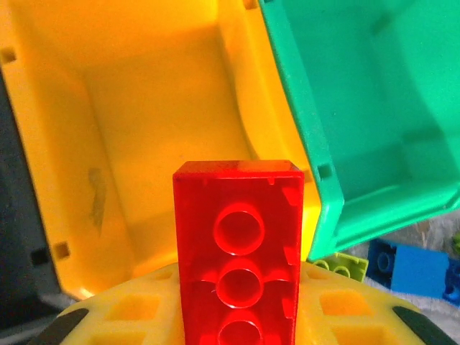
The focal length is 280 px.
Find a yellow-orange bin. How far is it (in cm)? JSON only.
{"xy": [126, 90], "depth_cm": 19.9}
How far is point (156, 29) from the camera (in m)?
0.177
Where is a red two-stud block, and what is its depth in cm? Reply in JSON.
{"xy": [238, 208], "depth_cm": 6.2}
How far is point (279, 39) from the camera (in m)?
0.135
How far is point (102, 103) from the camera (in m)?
0.197
